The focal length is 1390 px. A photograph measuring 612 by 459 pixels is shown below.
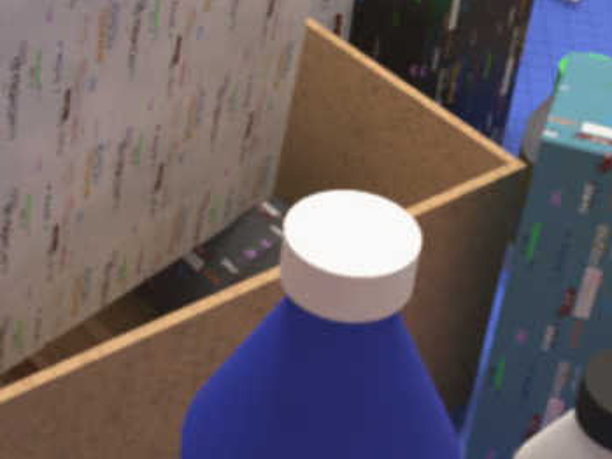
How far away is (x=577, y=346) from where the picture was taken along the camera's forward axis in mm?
496

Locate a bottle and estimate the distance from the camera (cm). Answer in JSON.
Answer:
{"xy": [318, 458], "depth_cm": 31.3}

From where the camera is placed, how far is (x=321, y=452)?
31.3 cm

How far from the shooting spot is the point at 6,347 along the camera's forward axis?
1.480 feet

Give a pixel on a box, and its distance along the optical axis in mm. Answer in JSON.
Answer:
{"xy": [11, 95], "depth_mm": 388}

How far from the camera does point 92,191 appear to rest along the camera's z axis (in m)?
0.448

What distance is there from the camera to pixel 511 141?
0.738 m

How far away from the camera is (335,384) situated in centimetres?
31.0

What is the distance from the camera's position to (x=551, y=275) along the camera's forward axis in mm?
482

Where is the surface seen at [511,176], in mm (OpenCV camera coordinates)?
(74, -19, 504)

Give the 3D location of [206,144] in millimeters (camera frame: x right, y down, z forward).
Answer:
(-36, -30, 495)

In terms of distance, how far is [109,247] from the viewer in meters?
0.475
